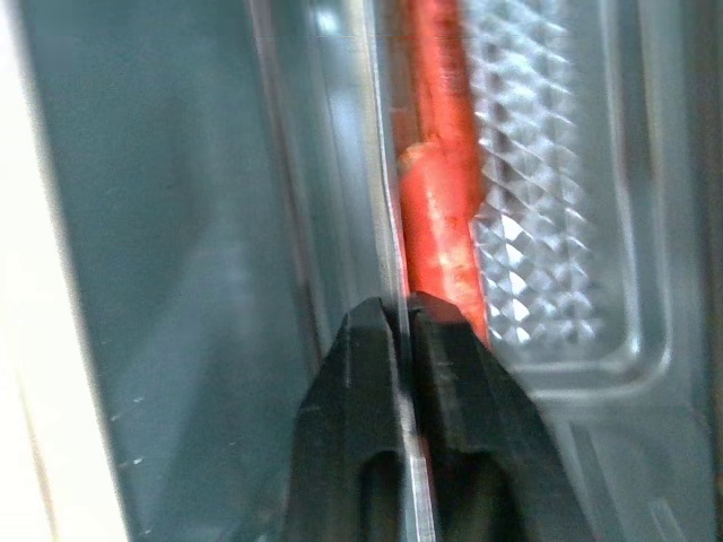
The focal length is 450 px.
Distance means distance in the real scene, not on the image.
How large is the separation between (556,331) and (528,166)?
0.329ft

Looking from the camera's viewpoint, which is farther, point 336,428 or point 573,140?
point 573,140

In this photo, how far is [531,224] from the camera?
0.268 metres

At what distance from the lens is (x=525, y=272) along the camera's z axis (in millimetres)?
256

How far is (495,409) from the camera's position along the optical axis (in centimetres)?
6.3

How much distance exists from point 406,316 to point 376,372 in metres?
0.015

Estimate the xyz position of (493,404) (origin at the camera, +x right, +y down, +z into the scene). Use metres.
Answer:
(0.019, 0.019, 0.063)

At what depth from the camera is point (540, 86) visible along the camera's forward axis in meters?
0.260

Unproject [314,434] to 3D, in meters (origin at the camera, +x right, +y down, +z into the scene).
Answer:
(-0.006, 0.022, 0.060)

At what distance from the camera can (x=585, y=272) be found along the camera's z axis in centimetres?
25.0

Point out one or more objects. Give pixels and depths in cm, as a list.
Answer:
- tray (542, 226): 25.3 cm

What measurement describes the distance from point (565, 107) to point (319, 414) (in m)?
0.237

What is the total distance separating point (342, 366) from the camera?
6.8 centimetres

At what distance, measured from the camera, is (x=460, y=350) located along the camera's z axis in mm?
71

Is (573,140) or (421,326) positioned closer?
(421,326)

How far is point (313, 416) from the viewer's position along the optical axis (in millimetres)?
62

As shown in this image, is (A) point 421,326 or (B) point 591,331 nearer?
(A) point 421,326
